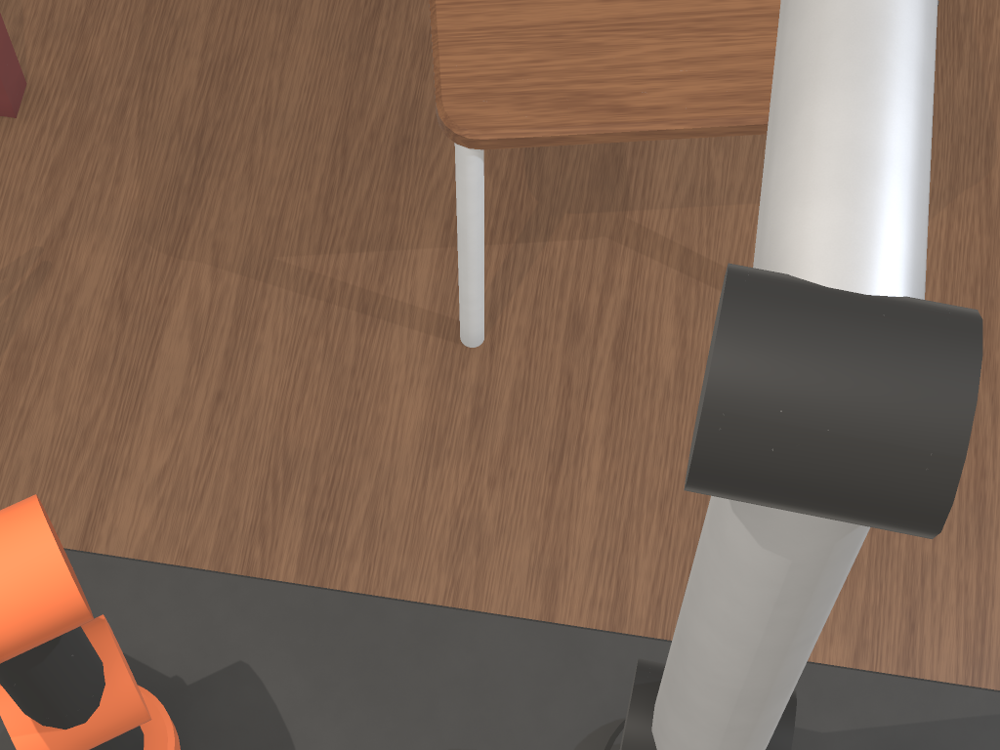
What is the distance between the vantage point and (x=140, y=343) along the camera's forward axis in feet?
7.469

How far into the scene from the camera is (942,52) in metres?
2.452

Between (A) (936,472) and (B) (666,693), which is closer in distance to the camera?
(A) (936,472)

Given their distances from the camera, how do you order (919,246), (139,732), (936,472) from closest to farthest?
1. (936,472)
2. (919,246)
3. (139,732)

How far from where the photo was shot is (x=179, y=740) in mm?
1353

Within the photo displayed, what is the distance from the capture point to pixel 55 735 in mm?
1179

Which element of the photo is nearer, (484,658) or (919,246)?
(919,246)

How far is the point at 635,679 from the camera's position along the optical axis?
120.7cm

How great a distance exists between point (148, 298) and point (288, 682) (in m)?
1.007

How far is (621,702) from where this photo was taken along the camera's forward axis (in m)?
1.370

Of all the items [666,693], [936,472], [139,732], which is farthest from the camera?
[139,732]

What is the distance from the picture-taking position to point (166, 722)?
4.358 ft

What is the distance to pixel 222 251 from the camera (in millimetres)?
2328

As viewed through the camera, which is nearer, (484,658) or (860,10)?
(860,10)

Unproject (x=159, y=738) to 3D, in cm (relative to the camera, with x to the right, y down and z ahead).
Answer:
(-22.6, 24.1, 132.2)

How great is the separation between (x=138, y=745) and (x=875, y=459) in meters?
0.703

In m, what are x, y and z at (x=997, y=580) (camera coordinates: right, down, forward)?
(0.539, 0.223, 2.161)

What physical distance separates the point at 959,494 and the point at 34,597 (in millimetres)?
1421

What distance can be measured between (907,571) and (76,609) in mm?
1337

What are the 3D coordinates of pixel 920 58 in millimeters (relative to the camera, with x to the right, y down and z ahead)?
(180, -136, 853)

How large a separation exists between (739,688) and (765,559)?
17.3 centimetres

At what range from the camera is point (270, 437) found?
222.8 cm

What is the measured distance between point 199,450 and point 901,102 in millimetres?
1490
